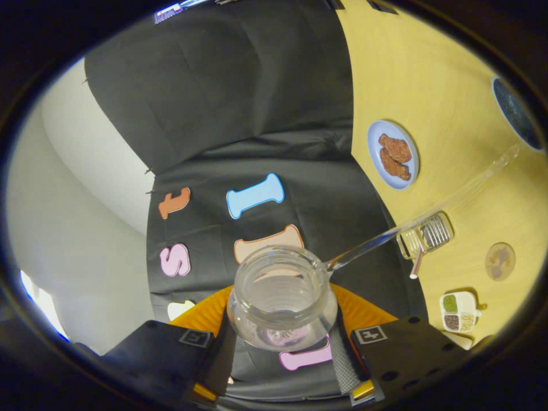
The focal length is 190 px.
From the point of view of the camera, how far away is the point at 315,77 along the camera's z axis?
714 mm

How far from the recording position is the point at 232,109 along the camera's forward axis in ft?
3.15

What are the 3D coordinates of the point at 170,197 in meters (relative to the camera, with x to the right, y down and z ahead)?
(-0.811, -0.081, 1.307)

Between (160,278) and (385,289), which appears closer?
(385,289)

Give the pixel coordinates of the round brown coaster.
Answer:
[500,261]

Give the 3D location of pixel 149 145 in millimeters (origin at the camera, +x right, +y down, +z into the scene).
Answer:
(-1057, -589, 1244)

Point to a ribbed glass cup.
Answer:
(428, 233)

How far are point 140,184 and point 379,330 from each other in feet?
7.64

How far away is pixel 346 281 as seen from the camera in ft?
1.88

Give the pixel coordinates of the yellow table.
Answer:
(428, 74)

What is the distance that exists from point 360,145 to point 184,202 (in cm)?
112.0

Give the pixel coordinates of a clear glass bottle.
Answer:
[282,297]

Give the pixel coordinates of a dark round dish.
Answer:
(518, 114)

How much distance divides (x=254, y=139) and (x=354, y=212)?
2.702 ft

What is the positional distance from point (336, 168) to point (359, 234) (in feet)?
1.19

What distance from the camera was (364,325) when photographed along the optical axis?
73 millimetres

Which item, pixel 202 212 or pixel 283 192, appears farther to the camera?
pixel 202 212

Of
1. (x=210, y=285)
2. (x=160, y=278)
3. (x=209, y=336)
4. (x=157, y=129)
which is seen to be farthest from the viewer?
(x=157, y=129)

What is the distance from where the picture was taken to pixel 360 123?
529mm

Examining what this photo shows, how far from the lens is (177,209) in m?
1.17

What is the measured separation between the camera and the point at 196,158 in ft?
4.38

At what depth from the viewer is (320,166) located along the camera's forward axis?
0.84 m
